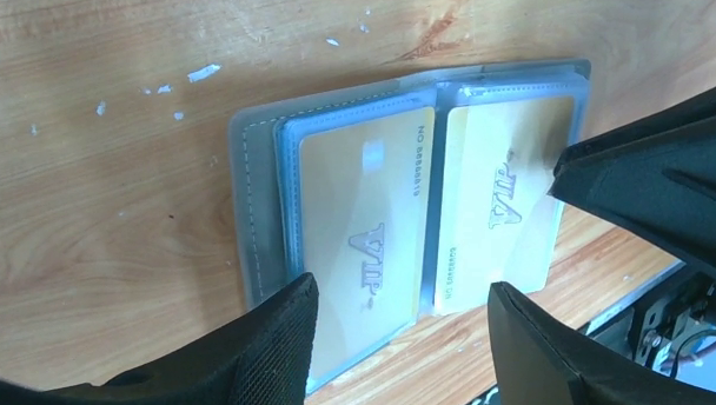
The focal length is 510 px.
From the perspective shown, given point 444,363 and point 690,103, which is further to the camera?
point 444,363

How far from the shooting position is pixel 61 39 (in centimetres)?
12.2

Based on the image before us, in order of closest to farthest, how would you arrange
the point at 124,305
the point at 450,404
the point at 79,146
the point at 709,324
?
the point at 79,146 < the point at 124,305 < the point at 450,404 < the point at 709,324

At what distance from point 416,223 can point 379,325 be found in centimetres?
4.0

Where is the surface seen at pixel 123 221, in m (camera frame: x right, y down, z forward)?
(-0.064, 0.006, 0.145)

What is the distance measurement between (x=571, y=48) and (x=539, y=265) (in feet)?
0.303

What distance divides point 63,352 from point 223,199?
0.063 meters

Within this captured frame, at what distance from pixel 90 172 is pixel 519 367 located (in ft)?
0.379

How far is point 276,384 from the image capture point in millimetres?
99

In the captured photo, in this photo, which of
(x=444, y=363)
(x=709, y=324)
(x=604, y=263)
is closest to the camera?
(x=444, y=363)

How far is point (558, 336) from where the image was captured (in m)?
0.094

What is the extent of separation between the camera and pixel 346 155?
0.473ft

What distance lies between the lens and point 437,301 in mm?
202

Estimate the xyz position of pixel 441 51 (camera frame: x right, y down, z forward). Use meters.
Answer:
(0.029, -0.051, 0.174)

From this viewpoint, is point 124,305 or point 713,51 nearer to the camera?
point 124,305

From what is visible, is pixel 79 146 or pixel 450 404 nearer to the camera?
pixel 79 146

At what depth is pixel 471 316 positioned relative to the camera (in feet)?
0.806

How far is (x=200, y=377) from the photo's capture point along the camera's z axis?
0.076 metres

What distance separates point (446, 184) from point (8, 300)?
132mm

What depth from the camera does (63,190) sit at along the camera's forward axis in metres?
0.135

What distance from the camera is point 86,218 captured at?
0.140m

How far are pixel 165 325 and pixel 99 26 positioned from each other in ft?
0.292

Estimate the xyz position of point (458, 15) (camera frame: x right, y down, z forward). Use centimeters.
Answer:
(3.4, -6.3, 17.1)
